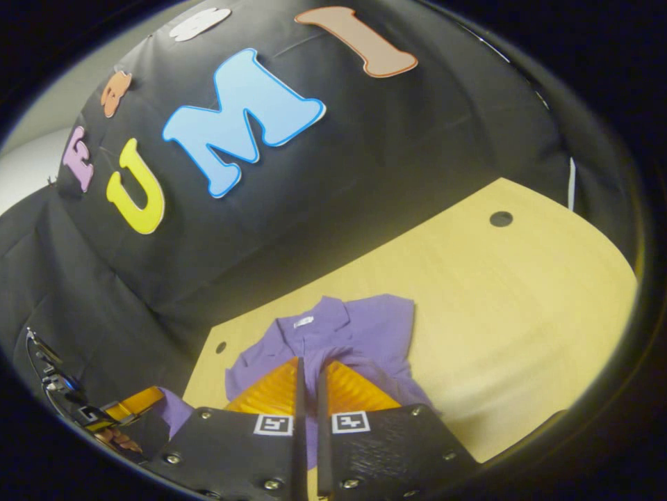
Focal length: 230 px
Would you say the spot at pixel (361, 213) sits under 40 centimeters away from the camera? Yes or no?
No
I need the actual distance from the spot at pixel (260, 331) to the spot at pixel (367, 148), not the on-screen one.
58.7 centimeters
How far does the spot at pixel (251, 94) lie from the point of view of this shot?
33.6 centimeters
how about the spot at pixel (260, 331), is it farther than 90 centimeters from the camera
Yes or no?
No
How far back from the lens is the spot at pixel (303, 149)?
42.0 centimeters
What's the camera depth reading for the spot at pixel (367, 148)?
42.4 centimeters
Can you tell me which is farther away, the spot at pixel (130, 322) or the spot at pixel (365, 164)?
The spot at pixel (130, 322)
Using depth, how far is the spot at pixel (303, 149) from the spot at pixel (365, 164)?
13.4 centimeters
